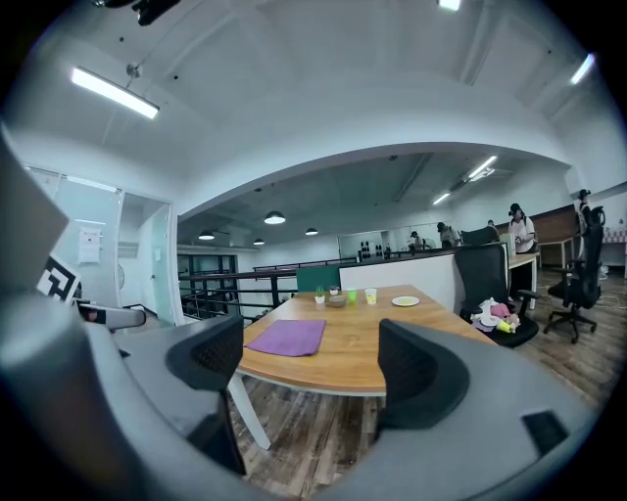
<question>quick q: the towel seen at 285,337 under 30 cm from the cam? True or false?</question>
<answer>false</answer>
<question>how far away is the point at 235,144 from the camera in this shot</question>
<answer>~185 cm</answer>
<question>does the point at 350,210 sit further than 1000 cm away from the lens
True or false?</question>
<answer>false</answer>
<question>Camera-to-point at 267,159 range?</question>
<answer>~167 cm</answer>
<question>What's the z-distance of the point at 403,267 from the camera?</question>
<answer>~115 cm</answer>
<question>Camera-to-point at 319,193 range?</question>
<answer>~435 cm</answer>
